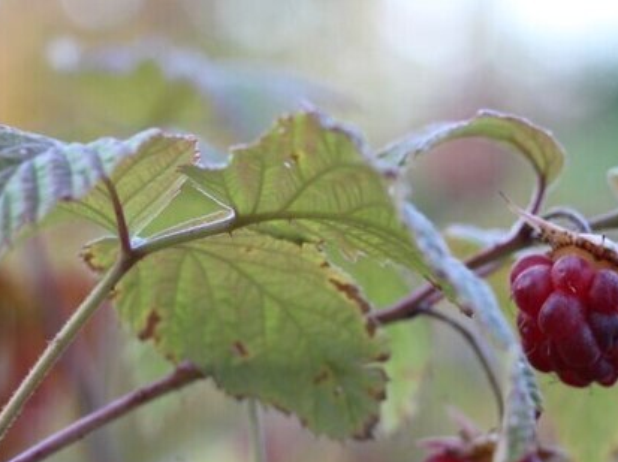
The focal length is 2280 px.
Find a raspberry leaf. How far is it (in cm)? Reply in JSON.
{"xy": [264, 326], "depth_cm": 29.5}
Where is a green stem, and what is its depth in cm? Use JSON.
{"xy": [42, 371], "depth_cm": 26.4}
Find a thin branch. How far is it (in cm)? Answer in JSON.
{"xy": [527, 238], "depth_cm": 29.5}
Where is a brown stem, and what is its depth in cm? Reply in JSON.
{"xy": [98, 420], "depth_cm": 28.3}
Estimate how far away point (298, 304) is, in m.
0.29
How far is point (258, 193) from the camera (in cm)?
26.9
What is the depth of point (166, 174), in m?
0.27
